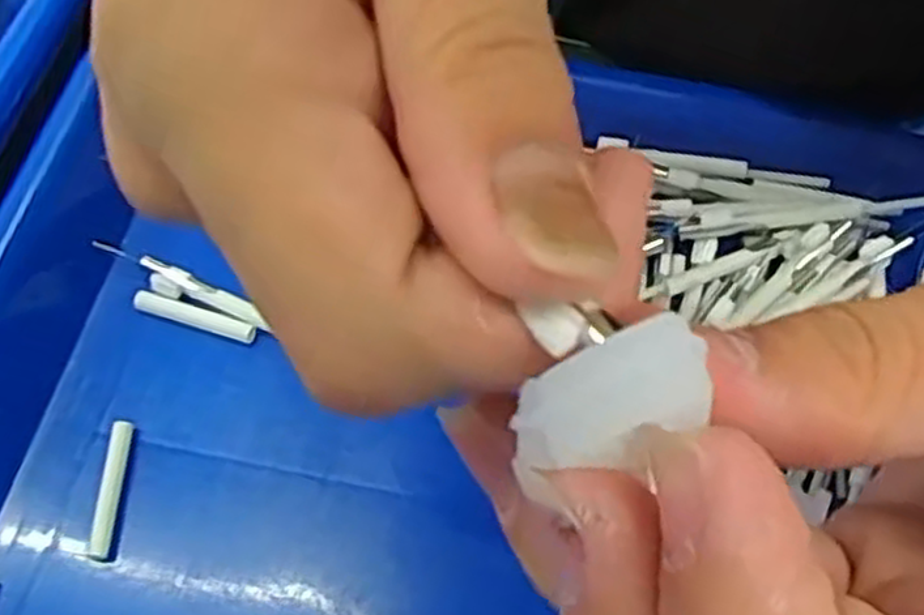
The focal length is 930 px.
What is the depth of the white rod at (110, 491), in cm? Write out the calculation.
Edges: (124, 420), (97, 562)
Actual size: about 3.5 cm
Apparent size = sqrt((124 - 97)^2 + (562 - 420)^2) = 145 px
Distance = focal length * actual size / apparent size = 930 * 3.5 / 145 = 22.4 cm
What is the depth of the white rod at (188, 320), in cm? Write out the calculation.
Edges: (132, 298), (256, 336)
Actual size: about 3.4 cm
Apparent size = sqrt((256 - 132)^2 + (336 - 298)^2) = 130 px
Distance = focal length * actual size / apparent size = 930 * 3.4 / 130 = 24.3 cm
